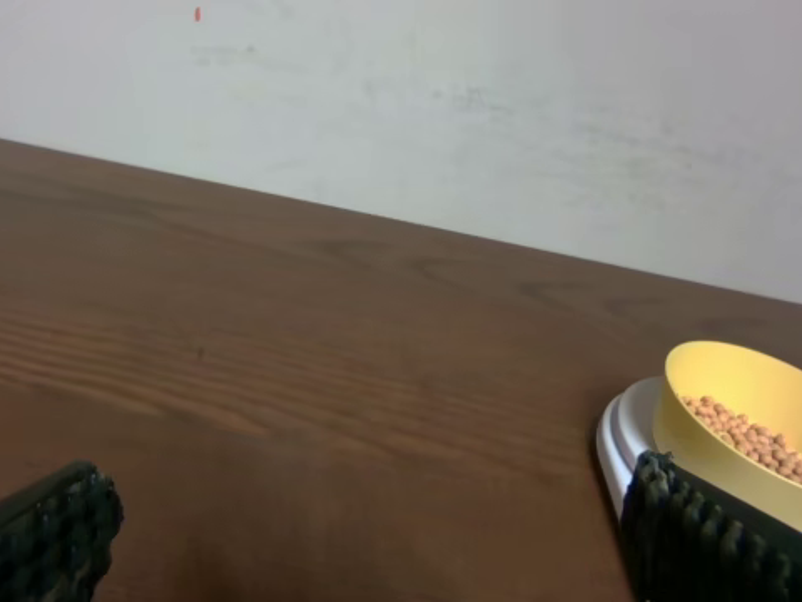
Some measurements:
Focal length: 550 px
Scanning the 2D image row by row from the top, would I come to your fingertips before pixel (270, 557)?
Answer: yes
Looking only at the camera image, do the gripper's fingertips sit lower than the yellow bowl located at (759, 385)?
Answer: yes
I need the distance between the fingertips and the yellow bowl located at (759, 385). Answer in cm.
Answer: 34.2
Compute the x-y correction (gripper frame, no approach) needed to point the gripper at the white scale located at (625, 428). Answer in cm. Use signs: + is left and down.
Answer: (-15.1, 13.9)
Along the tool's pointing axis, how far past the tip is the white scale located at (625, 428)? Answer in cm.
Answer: 18.8
